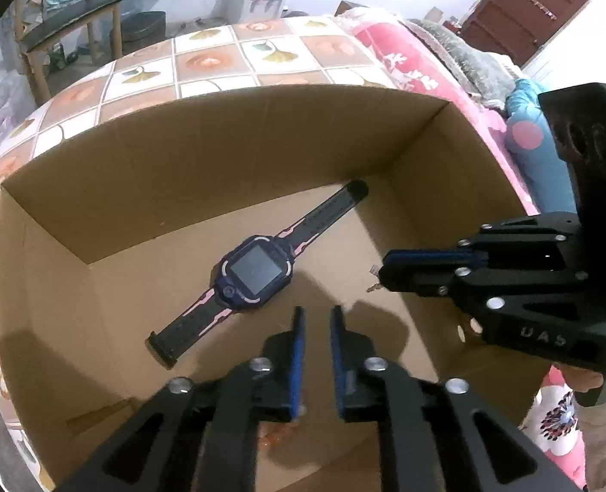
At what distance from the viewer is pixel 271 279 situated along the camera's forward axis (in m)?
0.175

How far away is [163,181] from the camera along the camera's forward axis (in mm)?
130

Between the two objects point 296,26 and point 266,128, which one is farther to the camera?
point 296,26

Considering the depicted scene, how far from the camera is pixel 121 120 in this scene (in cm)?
8.2

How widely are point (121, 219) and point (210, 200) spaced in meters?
0.063

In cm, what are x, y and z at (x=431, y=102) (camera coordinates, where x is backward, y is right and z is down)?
(-16.3, 9.7, -11.2)

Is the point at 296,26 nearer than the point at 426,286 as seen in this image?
No

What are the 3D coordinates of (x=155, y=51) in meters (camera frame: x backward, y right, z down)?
(-0.264, -0.224, -0.287)

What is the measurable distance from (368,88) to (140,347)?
0.222 metres

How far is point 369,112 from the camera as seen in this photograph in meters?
0.154

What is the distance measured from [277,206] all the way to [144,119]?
0.135 meters

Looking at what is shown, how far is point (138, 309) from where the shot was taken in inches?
6.07

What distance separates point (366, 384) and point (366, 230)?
17.3cm

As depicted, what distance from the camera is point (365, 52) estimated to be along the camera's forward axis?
0.342m

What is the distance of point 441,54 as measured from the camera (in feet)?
1.312

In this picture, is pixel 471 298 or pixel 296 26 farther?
pixel 296 26

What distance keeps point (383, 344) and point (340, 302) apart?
0.168 feet

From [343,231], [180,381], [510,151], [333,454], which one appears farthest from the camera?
[510,151]

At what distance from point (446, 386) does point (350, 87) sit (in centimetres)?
14.8

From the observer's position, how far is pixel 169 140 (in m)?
0.107

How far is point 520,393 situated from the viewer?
106 mm

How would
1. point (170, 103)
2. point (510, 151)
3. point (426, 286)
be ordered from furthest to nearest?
point (510, 151) → point (426, 286) → point (170, 103)

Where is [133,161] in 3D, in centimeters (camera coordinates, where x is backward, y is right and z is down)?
(-10.5, -8.3, -4.1)
